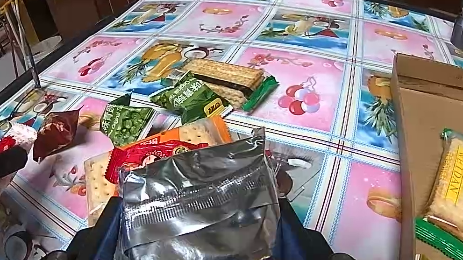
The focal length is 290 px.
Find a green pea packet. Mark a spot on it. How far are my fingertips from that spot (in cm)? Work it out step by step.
Where the fingertips would meet: pixel (199, 207), depth: about 12.9 cm
Green pea packet: pixel (124, 124), depth: about 24.0 cm
Forward = object depth - fingertip depth = 24.0 - 12.9 = 11.1 cm
Right of the fingertips: about -6.2 cm
Down from the fingertips: about -4.0 cm
Distance = sqrt(forward^2 + right^2 + down^2) = sqrt(11.1^2 + (-6.2)^2 + (-4.0)^2) = 13.3 cm
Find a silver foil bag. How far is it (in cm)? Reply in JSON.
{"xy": [200, 219], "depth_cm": 9.8}
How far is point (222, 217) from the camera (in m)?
0.098
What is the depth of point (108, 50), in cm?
43.0
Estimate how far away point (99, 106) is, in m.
0.311
